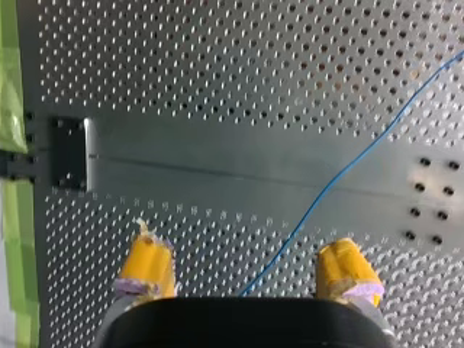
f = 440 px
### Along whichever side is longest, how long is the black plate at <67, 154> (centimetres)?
Approx. 9.5 cm

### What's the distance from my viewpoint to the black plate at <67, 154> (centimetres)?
Approx. 57.9 cm

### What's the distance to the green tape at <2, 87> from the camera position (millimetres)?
Approx. 575 mm

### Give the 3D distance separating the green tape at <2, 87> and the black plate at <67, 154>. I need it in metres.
Approx. 0.121 m

